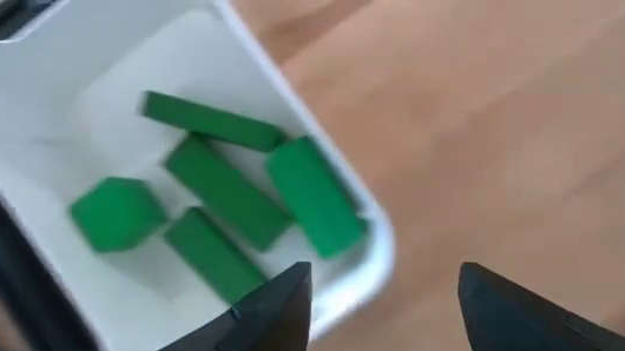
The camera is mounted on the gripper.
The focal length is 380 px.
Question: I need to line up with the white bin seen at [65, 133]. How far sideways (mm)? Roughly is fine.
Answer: 182 mm to the left

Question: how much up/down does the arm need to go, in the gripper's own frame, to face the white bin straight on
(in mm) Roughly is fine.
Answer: 25 mm up

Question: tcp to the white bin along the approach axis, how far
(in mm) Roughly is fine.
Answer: About 128 mm

